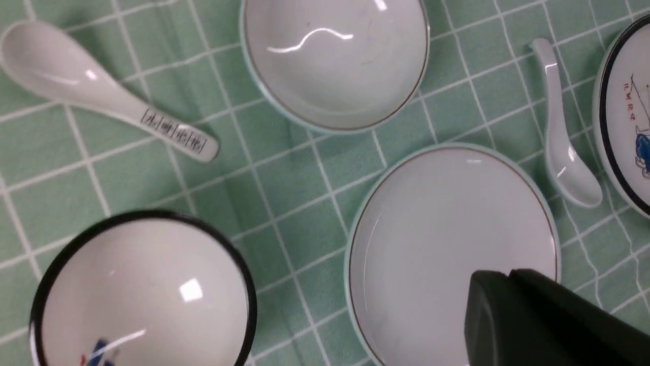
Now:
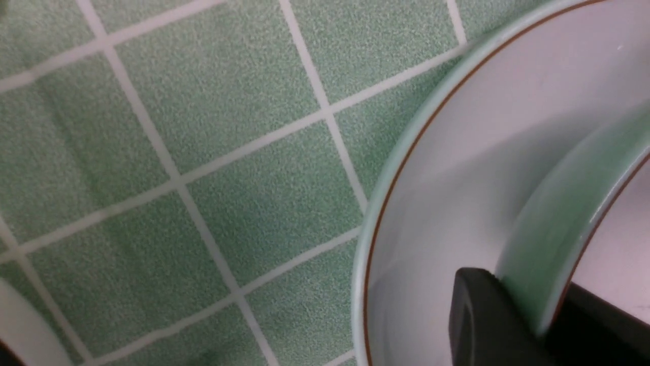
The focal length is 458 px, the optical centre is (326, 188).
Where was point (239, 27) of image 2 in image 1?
[300, 163]
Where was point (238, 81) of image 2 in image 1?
[298, 183]
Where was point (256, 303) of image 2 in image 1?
[301, 279]
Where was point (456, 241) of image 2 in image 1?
[388, 253]
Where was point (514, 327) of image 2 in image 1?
on the gripper
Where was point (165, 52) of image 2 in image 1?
[273, 172]
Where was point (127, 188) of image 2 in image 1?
[253, 224]
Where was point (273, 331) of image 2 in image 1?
[307, 294]
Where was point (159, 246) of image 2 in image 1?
[263, 249]
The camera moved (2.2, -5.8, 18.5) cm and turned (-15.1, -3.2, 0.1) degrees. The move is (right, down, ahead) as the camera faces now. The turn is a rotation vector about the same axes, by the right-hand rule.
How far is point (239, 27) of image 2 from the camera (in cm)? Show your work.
Match in image 1: (300, 163)
Lens distortion: small
Without the rotation = (300, 163) rotated by (15.1, 3.2, -0.1) degrees = (325, 37)
Shift in x = 325 - 239 = 86 px
Pixels from centre = 325 - 326 = -1 px
Depth = (focal length × move right - pixels from centre × move ahead) / shift = (458 × 2.2 - (-1) × 18.5) / 86 = (1007.6 - (-18.5)) / 86 = 1026.1 / 86 = 11.9 cm
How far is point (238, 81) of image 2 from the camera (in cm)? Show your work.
Match in image 1: (298, 183)
Lens distortion: small
Without the rotation = (298, 183) rotated by (15.1, 3.2, -0.1) degrees = (323, 59)
Shift in x = 323 - 238 = 85 px
Pixels from centre = 323 - 326 = -3 px
Depth = (focal length × move right - pixels from centre × move ahead) / shift = (458 × 2.2 - (-3) × 18.5) / 85 = (1007.6 - (-55.5)) / 85 = 1063.1 / 85 = 12.5 cm
